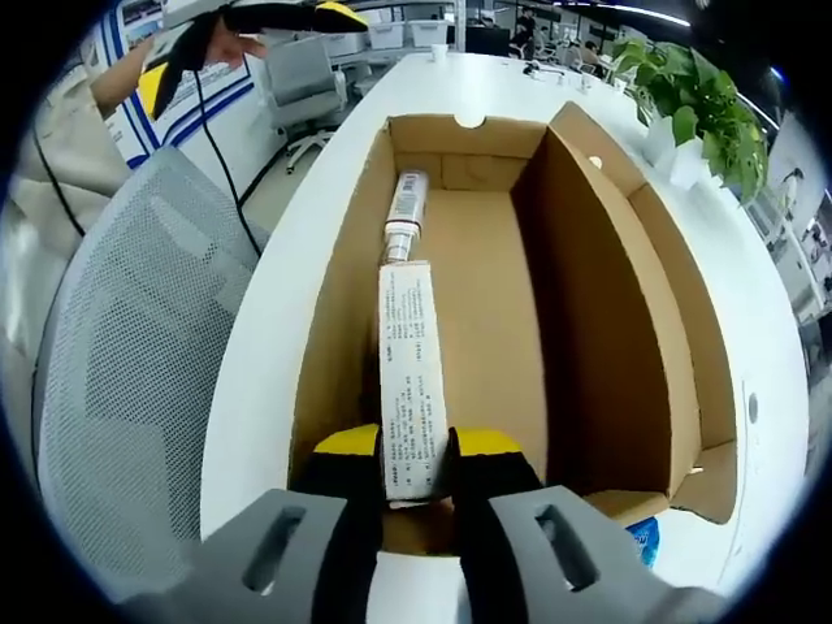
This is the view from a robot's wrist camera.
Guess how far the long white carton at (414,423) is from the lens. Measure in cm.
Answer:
10.5 centimetres.
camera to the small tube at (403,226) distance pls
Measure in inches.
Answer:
8.2 inches.
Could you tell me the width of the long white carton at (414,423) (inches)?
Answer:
1.0 inches.
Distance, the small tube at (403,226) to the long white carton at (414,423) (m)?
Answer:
0.153 metres.
